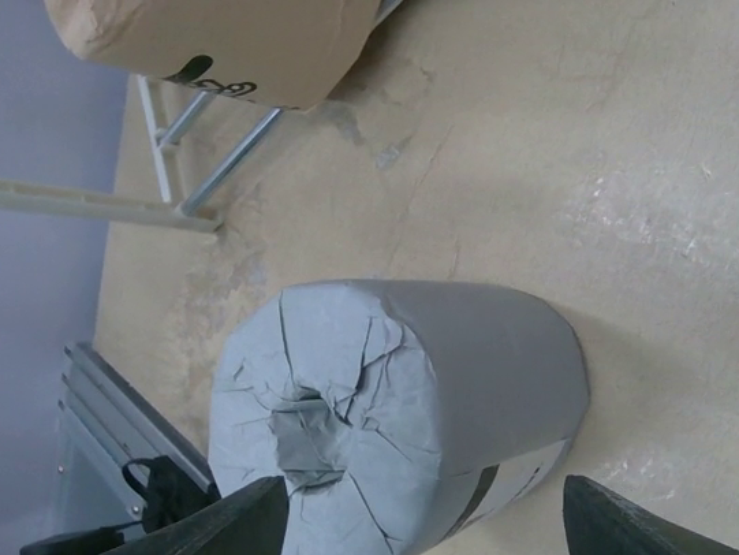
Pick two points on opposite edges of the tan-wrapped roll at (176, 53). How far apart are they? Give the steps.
True span ≈ 12.2 cm
Endpoints: (75, 53), (358, 53)
Apparent span = 358 − 75 = 283 px
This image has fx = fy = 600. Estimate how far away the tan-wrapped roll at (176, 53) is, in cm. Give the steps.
Depth = focal length × true span ÷ apparent span = 600 × 12.2 ÷ 283 = 25.9 cm
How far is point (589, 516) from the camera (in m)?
0.124
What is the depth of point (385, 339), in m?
0.169
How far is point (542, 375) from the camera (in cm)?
21.8
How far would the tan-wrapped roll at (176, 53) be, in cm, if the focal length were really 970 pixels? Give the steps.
Depth = focal length × true span ÷ apparent span = 970 × 12.2 ÷ 283 = 41.8 cm
